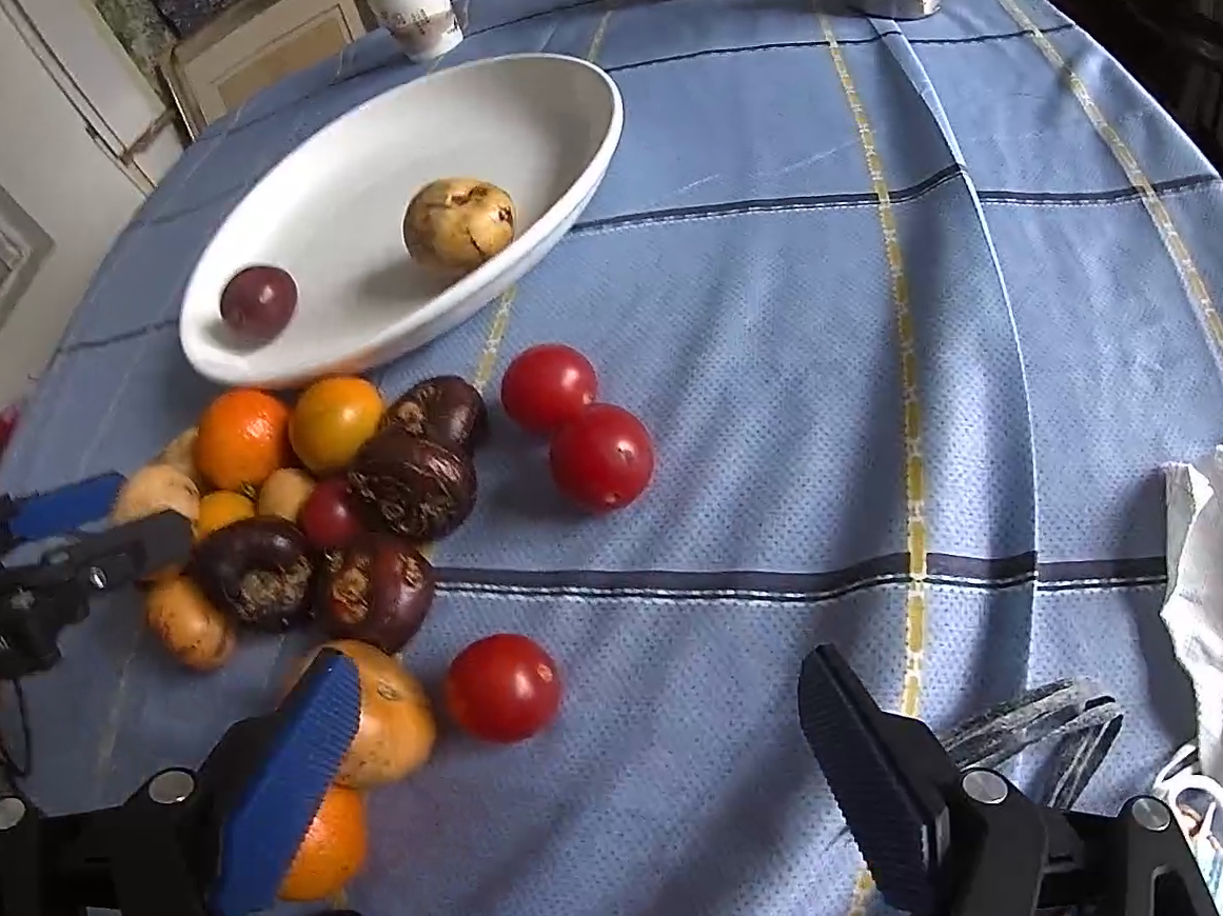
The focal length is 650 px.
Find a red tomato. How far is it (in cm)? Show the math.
Pixel: (499, 688)
Edge pixels: (483, 639), (521, 740)
Span in the image = √((521 - 483)² + (740 - 639)²) = 108 px
Actual span ≈ 2.9 cm
Depth = focal length × actual span / span in the image = 650 × 2.9 / 108 = 17.5 cm
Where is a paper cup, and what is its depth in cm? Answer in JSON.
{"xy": [411, 3], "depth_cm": 42.3}
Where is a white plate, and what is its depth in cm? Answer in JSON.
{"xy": [523, 122], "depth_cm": 32.7}
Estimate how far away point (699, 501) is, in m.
0.19
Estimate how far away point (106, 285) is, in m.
0.47
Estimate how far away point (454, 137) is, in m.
0.35
